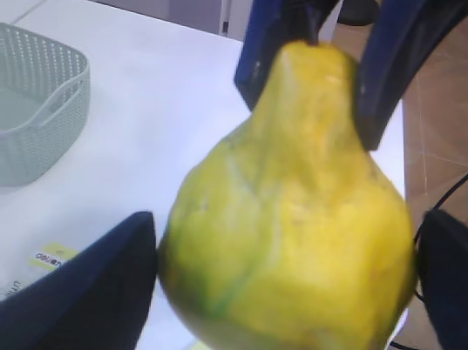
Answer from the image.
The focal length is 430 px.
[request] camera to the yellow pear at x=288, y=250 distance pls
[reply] About 3.6 in.
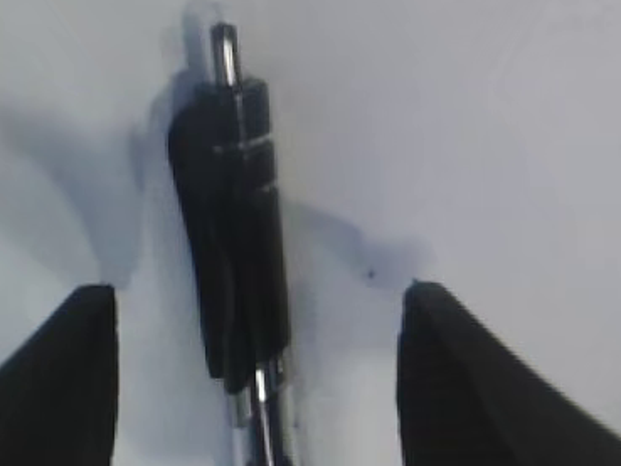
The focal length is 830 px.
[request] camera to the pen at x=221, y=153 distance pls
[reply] About 4.8 in.
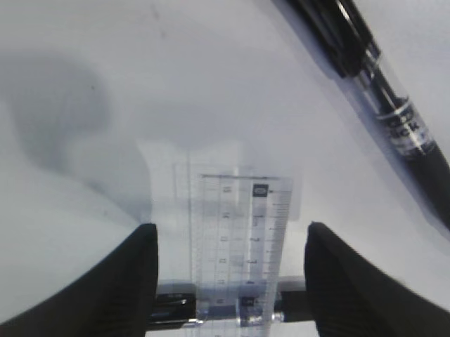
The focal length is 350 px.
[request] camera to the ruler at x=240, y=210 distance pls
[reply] About 5.3 in.
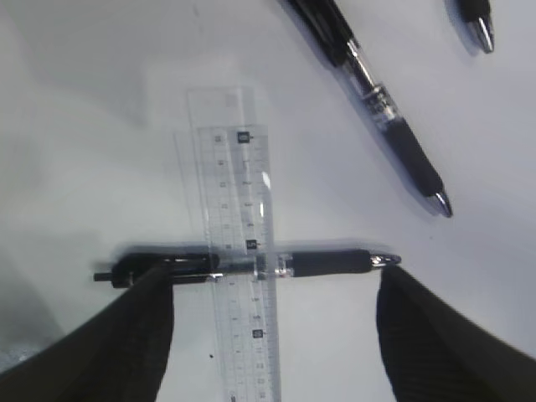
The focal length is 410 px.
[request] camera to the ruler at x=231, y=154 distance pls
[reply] About 7.6 in.
